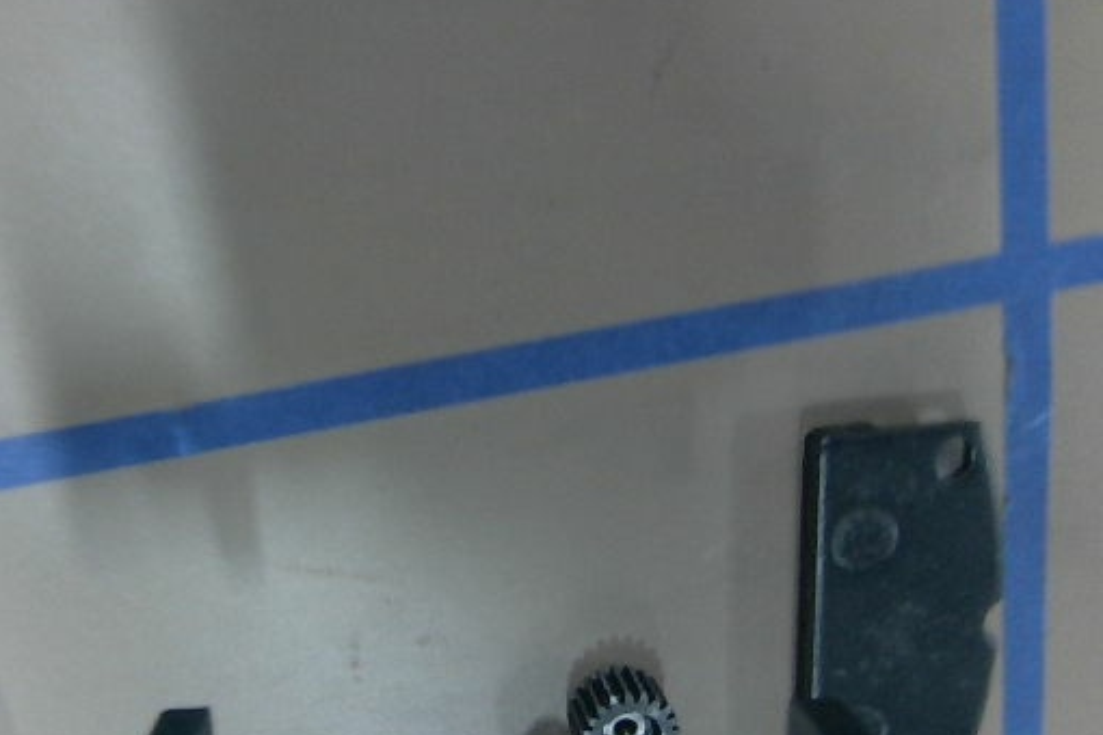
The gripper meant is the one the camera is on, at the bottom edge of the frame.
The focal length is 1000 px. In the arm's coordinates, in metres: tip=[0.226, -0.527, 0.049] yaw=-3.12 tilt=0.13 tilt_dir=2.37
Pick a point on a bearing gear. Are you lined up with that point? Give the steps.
Bearing gear: at (623, 725)
Going straight down, the gripper lands at: (455, 600)
Offset right in the image ≈ 0.035 m
Offset up in the image ≈ -0.030 m
Image right, in the arm's axes = (cos(yaw), sin(yaw)) = (cos(-3.12), sin(-3.12)) = (-1.000, -0.022)
Image up, in the arm's axes = (-sin(yaw), cos(yaw)) = (0.022, -1.000)
Move = offset right * image right + offset up * image up = 0.035 * (-1.000, -0.022) + (-0.030) * (0.022, -1.000) = (-0.036, 0.029) m
Goal = tip + move = (0.226, -0.527) + (-0.036, 0.029) = (0.190, -0.498) m
Length of the move = sqrt((-0.036)^2 + 0.029^2) = 0.046 m
Lined up (within 0.02 m)? 0.046 >= 0.02, so no
